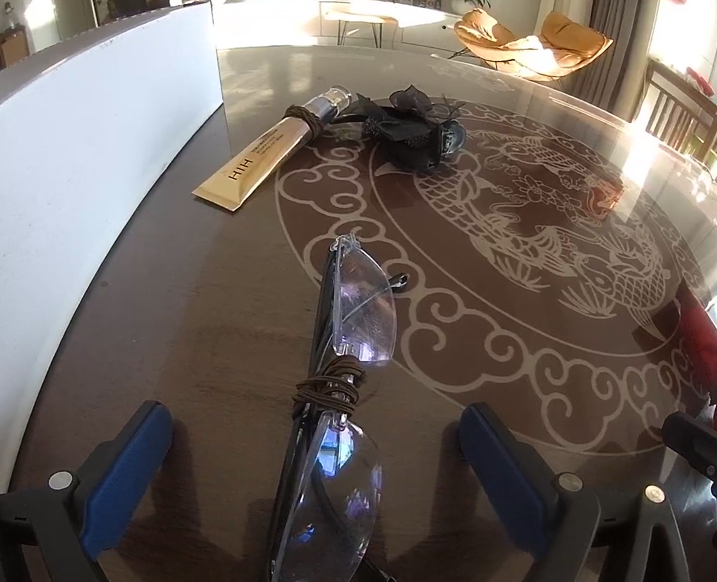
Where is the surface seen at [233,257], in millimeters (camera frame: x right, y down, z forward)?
(-59, -17, 161)

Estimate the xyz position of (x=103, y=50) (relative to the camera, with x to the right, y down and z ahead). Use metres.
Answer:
(-0.118, -0.122, 0.110)

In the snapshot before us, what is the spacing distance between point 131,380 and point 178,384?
2.1 centimetres

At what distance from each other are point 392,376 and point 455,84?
0.38 metres

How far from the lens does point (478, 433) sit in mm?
99

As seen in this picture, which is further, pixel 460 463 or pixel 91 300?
pixel 91 300

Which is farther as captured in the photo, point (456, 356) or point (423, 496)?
point (456, 356)

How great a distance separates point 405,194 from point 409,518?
0.552 ft

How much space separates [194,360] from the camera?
4.91 inches

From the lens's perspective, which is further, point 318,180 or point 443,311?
point 318,180

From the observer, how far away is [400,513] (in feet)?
0.32

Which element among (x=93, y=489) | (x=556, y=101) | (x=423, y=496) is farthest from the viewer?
(x=556, y=101)

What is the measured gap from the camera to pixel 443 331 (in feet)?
0.48

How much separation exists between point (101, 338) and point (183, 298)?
0.04 m

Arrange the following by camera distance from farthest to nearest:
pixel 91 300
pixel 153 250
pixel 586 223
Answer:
pixel 586 223 > pixel 153 250 > pixel 91 300

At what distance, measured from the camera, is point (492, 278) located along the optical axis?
16.9 centimetres

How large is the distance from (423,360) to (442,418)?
2.5 centimetres

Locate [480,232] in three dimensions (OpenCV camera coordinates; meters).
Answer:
(0.069, -0.033, 0.191)

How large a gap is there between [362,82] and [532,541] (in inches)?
15.56

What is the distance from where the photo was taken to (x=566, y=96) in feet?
1.48

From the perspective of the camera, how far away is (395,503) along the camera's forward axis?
10.1cm

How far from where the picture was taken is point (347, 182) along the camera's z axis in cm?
20.7

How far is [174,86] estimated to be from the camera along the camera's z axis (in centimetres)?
19.0
